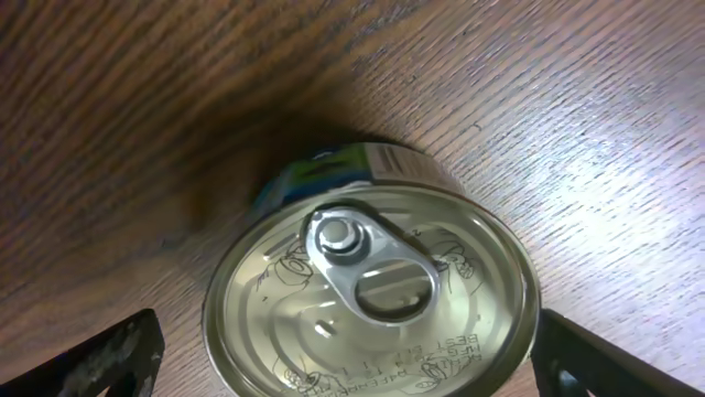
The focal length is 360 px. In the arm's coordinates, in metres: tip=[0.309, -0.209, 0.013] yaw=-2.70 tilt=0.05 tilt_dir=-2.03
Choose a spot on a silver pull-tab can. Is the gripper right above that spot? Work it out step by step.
Silver pull-tab can: pixel (369, 298)
Where the gripper would land: (348, 328)
Gap right in the picture ≈ 0.005 m
Gap up in the picture ≈ 0.017 m
Picture right, in the arm's axes = (cos(yaw), sin(yaw)) = (cos(-2.70), sin(-2.70)) = (-0.904, -0.427)
Picture up, in the arm's axes = (-sin(yaw), cos(yaw)) = (0.427, -0.904)
Move = gap right × picture right + gap up × picture up = 0.005 × (-0.904, -0.427) + 0.017 × (0.427, -0.904) = (0.003, -0.018) m
Goal = tip + move = (0.309, -0.209) + (0.003, -0.018) = (0.312, -0.227) m
Distance to move = √(0.003² + (-0.018)²) = 0.018 m
Lined up (within 0.02 m)? 0.018 < 0.02, so yes
